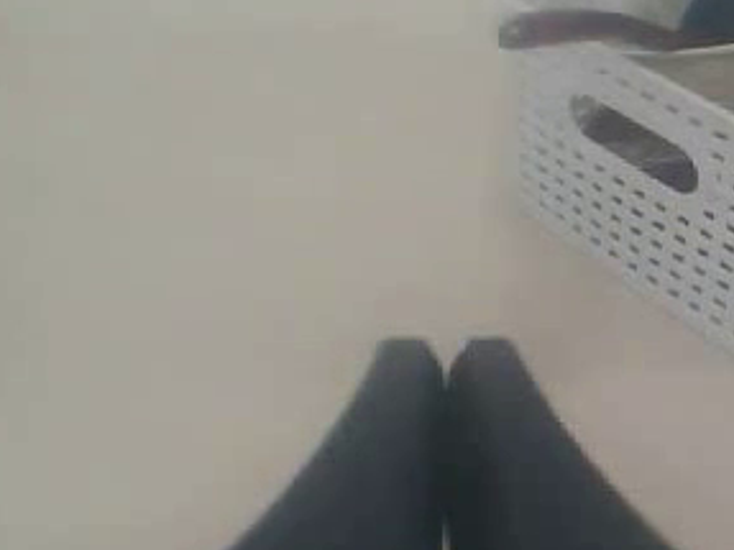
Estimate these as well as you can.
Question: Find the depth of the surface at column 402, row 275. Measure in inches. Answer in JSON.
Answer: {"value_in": 17.5}

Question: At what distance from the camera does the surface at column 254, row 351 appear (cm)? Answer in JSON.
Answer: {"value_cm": 41.7}

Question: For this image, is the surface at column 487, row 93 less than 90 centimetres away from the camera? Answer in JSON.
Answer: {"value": true}

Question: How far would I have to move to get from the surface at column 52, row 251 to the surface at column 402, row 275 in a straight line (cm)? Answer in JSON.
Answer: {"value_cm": 12.5}

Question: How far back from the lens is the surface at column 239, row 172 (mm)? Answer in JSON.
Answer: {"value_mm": 493}

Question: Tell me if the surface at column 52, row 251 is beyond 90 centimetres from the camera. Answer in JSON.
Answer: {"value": false}

